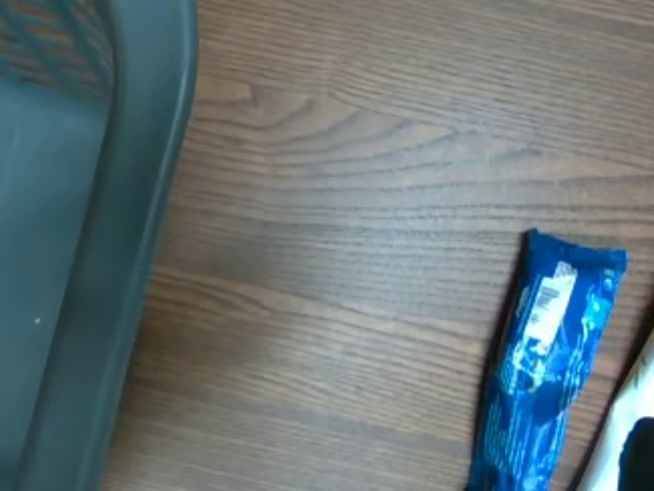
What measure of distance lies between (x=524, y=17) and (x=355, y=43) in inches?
4.30

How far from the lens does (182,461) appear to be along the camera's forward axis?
0.412m

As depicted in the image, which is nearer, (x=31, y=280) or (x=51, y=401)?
(x=51, y=401)

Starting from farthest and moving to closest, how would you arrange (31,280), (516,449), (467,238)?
1. (467,238)
2. (516,449)
3. (31,280)

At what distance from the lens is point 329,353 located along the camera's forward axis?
16.45 inches

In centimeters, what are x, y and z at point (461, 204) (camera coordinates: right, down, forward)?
(8.4, -2.6, 42.3)

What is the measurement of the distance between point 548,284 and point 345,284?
0.120 metres

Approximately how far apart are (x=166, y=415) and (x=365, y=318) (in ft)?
0.460

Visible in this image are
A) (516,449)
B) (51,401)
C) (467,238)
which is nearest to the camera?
(51,401)

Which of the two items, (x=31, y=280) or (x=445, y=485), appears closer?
(x=31, y=280)

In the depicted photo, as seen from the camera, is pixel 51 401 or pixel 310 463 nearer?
pixel 51 401

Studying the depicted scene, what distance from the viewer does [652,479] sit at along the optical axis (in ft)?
0.284

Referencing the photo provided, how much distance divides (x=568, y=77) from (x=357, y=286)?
0.189 metres

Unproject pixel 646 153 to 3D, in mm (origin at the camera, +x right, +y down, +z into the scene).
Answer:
(202, -59, 432)

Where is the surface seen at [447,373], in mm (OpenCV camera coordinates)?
(75, 80, 425)

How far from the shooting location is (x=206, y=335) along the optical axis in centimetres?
41.1

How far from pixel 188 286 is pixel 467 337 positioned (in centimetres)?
18.0

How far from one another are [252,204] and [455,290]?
0.458ft

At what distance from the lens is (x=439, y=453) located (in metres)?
0.426

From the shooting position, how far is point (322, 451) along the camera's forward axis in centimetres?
41.9

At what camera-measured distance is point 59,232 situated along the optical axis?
0.368m

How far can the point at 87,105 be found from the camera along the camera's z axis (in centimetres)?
36.6

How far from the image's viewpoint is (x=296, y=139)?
1.355 feet
